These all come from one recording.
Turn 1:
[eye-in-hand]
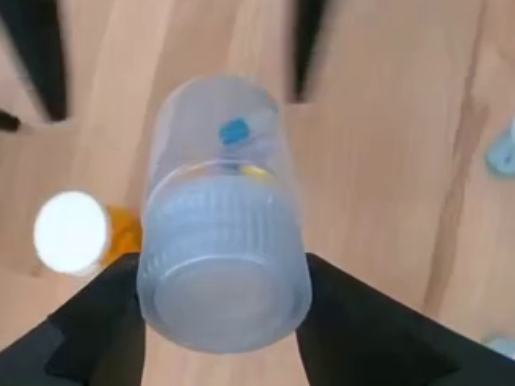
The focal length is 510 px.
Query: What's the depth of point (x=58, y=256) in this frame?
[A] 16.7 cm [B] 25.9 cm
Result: [B]
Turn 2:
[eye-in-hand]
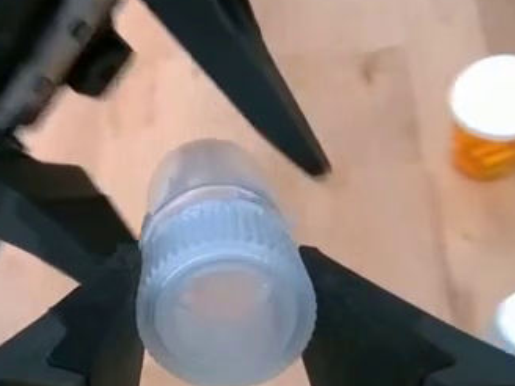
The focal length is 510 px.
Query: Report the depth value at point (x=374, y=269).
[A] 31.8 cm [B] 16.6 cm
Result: [A]
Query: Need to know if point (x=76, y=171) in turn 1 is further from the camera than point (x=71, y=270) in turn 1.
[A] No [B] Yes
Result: [B]
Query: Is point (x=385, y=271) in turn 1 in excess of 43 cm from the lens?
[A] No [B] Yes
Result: [A]
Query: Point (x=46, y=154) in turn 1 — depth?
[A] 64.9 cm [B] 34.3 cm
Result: [B]
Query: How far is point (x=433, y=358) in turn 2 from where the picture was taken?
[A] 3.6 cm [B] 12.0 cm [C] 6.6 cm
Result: [C]
